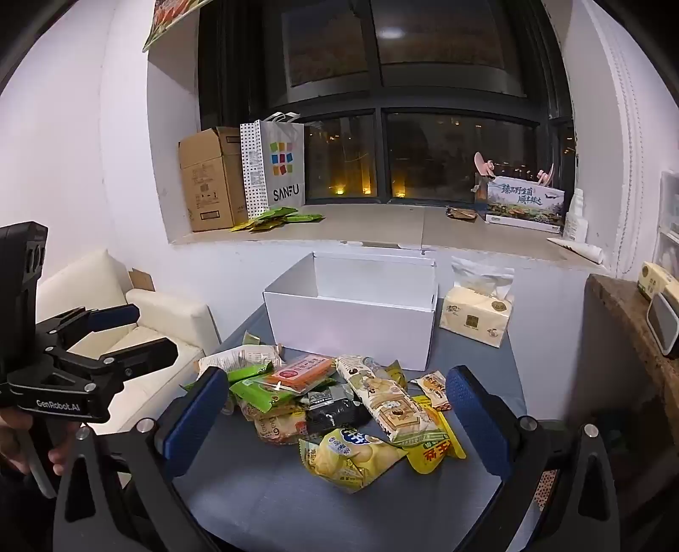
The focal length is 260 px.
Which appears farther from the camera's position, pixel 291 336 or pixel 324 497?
pixel 291 336

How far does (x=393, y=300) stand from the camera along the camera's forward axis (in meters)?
0.574

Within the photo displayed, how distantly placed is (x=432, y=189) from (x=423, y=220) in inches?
12.26

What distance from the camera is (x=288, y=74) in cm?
95.5

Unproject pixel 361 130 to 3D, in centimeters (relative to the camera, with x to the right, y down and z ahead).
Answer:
(11.5, -68.9, 94.6)

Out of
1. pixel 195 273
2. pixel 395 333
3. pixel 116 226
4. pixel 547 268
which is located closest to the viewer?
pixel 395 333

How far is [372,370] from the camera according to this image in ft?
1.124

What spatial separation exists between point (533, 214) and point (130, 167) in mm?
1532

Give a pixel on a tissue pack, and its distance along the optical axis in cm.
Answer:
(478, 316), 41.8 cm

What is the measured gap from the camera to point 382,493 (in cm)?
23.0

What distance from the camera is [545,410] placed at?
2.054ft

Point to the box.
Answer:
(352, 323)

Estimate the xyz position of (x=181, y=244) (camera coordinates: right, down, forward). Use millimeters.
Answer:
(-562, -182, 830)

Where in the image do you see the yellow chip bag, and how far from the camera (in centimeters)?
(350, 459), 22.9 centimeters

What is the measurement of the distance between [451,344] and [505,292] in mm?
139

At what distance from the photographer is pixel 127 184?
0.789m

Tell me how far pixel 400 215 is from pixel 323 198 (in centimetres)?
47.0

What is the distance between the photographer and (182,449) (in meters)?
0.064

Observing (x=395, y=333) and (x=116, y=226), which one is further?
(x=116, y=226)

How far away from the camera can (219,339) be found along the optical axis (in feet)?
3.294
